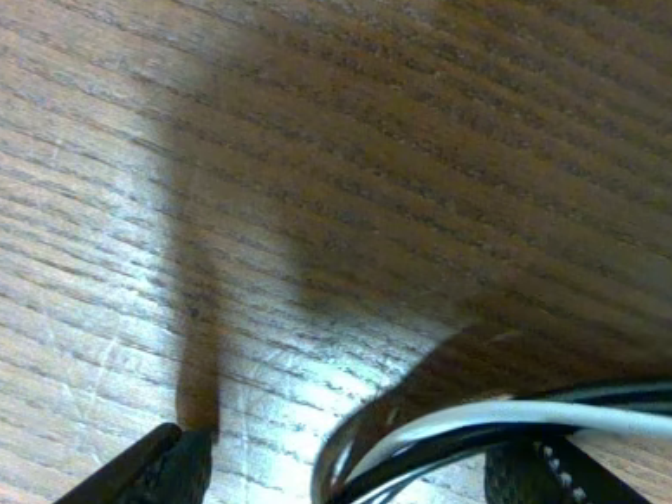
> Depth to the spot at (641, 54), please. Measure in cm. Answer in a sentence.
In this image, the depth of the spot at (641, 54) is roughly 7.2 cm.
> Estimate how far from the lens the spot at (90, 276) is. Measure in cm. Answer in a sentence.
The estimated depth of the spot at (90, 276) from the camera is 9.1 cm.
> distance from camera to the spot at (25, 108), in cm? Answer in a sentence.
The distance between the lens and the spot at (25, 108) is 8.2 cm.
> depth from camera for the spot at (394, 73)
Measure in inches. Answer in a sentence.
Along the camera's viewing axis, the spot at (394, 73) is 3.0 in out.
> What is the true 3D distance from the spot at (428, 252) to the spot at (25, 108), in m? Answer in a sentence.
The actual distance between the spot at (428, 252) and the spot at (25, 108) is close to 0.062 m.
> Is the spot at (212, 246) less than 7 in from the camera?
Yes
